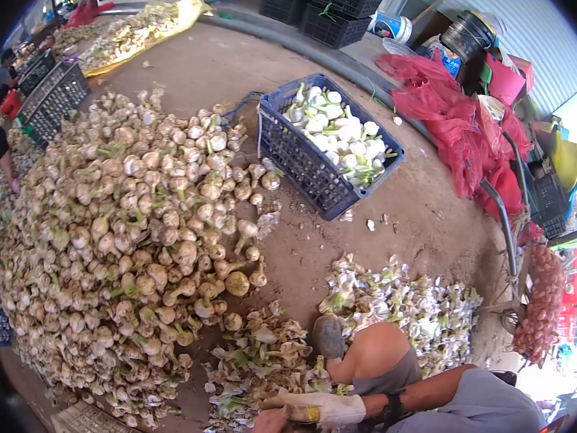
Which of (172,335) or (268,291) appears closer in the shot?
(172,335)

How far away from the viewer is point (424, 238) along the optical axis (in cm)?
87.2

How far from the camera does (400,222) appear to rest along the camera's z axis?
2.862ft

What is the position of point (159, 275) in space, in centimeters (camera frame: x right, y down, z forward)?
(-34.2, 15.4, 50.0)

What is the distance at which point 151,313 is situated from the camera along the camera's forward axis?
1.557 feet

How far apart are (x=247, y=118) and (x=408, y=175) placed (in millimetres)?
800

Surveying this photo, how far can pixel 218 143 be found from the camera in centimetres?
69.8

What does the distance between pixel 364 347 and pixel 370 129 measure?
0.660 metres

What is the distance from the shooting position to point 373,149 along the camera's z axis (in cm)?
64.5

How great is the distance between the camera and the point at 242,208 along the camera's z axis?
75.4 centimetres

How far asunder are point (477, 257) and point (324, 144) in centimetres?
114.0

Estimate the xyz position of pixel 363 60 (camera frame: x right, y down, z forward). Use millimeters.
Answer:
(459, -974, 1070)

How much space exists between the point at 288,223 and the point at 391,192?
0.494 m

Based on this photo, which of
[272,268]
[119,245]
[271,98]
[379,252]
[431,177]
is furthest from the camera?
[431,177]

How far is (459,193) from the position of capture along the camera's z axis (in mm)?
990

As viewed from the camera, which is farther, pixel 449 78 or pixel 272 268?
pixel 449 78

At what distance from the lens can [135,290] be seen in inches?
17.32

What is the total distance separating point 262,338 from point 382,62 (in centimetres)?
161.2

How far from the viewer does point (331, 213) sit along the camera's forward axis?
742mm

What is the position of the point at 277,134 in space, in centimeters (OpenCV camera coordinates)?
(-3.8, -26.8, 69.0)

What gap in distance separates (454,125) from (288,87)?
2.948 ft

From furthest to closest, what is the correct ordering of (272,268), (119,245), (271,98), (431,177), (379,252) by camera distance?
(431,177) > (379,252) > (272,268) > (271,98) > (119,245)

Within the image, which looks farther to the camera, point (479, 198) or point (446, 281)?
point (479, 198)
